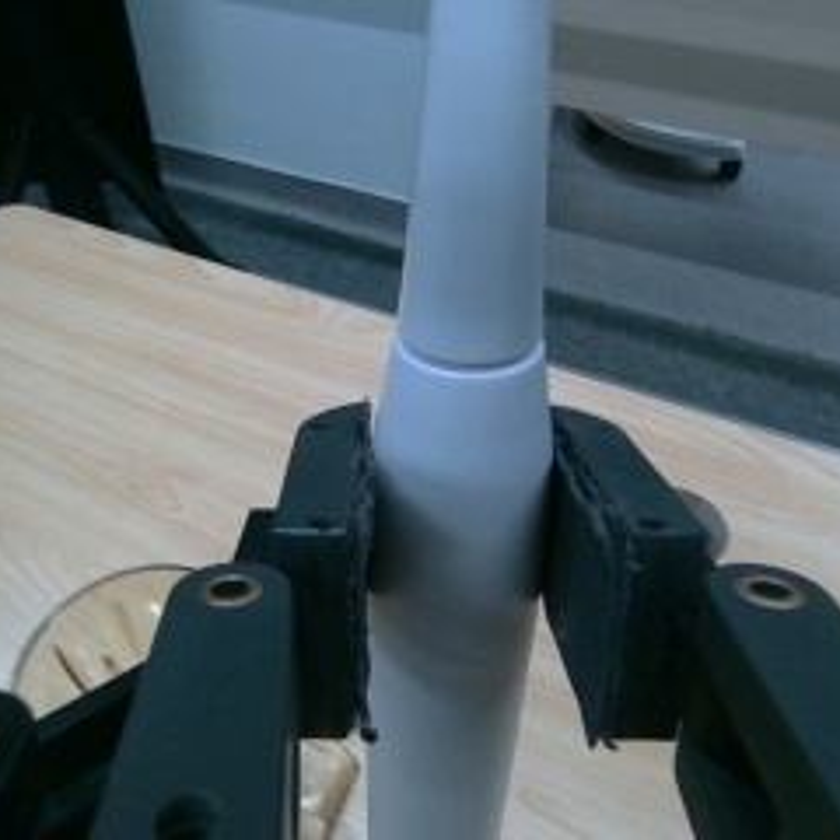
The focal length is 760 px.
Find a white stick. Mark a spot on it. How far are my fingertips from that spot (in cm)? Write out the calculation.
Where the fingertips would meet: pixel (447, 463), depth ≈ 11.2 cm
White stick: pixel (463, 446), depth ≈ 8.4 cm
Ahead = object depth − fingertip depth = 8.4 − 11.2 = -2.8 cm
Right of the fingertips ≈ 0.0 cm
Down from the fingertips ≈ -0.4 cm
Straight-line distance = √(ahead² + right² + down²) = √((-2.8)² + 0.0² + (-0.4)²) = 2.8 cm
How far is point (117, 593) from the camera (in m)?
0.26
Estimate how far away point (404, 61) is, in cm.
136.5
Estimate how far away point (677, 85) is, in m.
1.20
